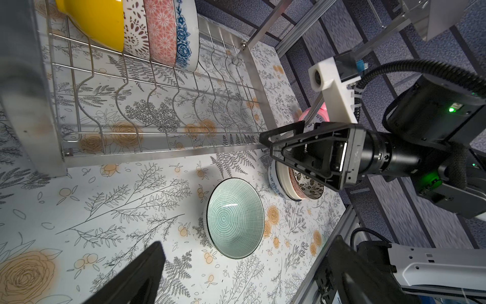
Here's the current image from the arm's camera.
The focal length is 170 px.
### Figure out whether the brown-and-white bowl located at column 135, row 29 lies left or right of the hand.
left

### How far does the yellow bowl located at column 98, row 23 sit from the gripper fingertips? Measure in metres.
~0.285m

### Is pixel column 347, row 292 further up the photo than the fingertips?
no

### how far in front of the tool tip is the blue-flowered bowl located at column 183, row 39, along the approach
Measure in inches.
~9.5in

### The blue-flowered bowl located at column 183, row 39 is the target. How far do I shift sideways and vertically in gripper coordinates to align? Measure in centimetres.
left by 9.4cm; up by 11.3cm

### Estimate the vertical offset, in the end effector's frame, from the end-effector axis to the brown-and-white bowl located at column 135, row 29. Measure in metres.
up by 0.120m

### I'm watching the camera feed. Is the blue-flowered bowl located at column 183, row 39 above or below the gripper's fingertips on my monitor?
above

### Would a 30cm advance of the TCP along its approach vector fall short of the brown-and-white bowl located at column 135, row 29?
no

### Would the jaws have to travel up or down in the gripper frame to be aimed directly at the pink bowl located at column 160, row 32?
up

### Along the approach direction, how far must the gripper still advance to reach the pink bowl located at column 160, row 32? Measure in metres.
~0.219m

